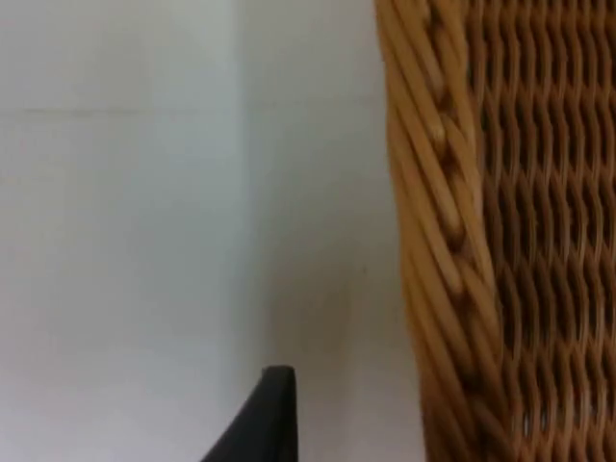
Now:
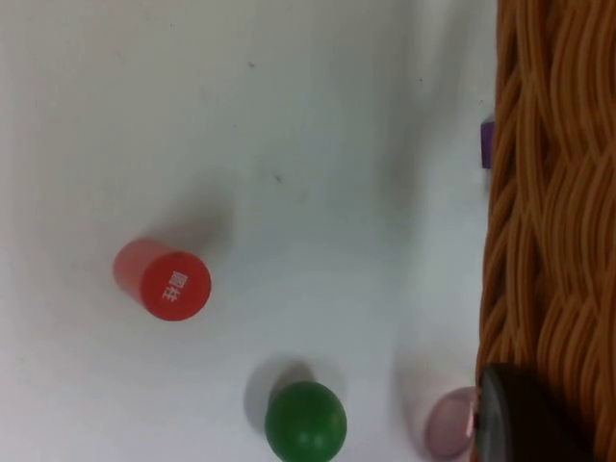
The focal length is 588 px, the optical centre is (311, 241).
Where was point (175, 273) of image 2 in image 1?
out of view
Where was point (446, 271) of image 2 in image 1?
out of view
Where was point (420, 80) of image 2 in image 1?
out of view
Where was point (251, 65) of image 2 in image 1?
out of view
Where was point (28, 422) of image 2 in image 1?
out of view
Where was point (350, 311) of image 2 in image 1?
out of view
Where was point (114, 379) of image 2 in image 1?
out of view
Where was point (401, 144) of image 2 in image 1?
out of view
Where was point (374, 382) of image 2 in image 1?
out of view
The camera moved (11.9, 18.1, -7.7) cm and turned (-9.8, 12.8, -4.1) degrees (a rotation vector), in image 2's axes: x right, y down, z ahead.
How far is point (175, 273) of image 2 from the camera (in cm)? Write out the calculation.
Same point in image 1: out of view, so can't triangulate
Estimated depth ≈ 24.0 cm
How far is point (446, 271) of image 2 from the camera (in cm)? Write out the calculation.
Same point in image 1: out of view, so can't triangulate
Estimated depth ≈ 38.4 cm
